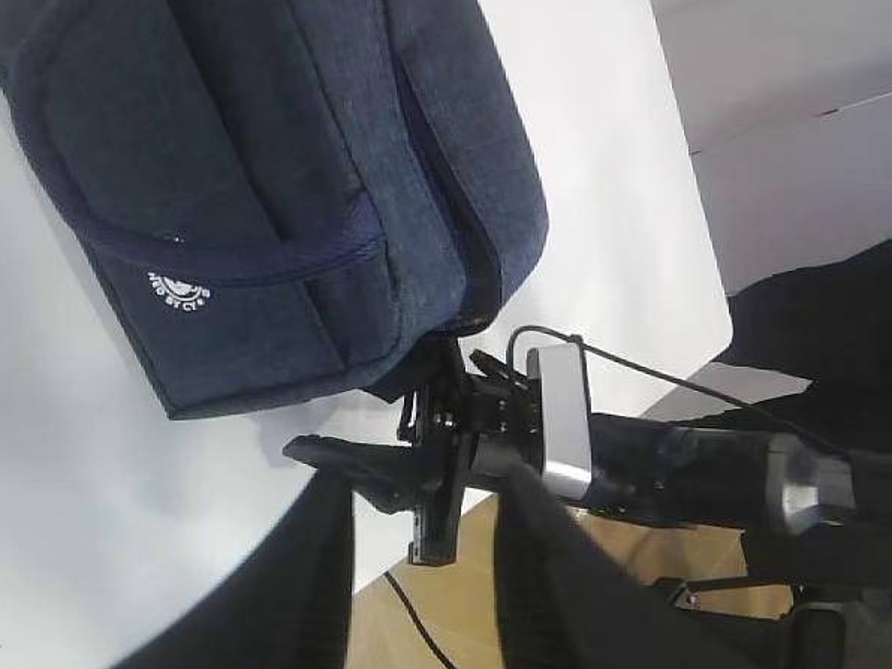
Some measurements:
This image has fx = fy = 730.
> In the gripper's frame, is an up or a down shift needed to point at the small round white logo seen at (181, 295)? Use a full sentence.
In the end effector's frame, pointing straight at the small round white logo seen at (181, 295) requires the gripper to move down.
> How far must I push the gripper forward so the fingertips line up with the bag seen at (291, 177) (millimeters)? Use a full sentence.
To be level with the bag seen at (291, 177), the gripper must still advance 200 millimeters.
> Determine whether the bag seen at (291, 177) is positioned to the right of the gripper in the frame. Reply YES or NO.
NO
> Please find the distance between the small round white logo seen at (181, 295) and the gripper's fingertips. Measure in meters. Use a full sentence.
The small round white logo seen at (181, 295) sits 0.279 meters from the gripper's fingertips.
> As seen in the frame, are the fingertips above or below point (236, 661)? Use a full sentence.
In the frame, the fingertips are above point (236, 661).
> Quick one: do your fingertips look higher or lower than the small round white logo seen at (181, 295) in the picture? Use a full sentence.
In the picture, the fingertips appear lower than the small round white logo seen at (181, 295).
